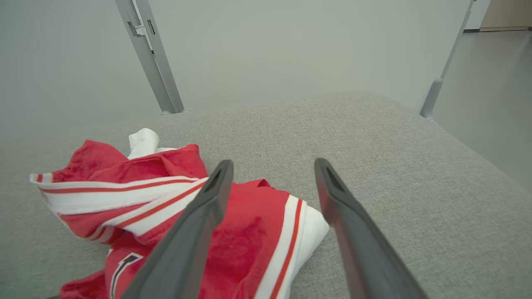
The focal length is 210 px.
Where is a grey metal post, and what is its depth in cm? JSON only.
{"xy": [143, 32], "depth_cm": 53.6}
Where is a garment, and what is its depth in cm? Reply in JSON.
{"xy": [117, 197], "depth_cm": 13.8}
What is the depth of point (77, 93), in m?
0.60
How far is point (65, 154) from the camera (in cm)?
29.3
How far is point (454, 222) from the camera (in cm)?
17.3
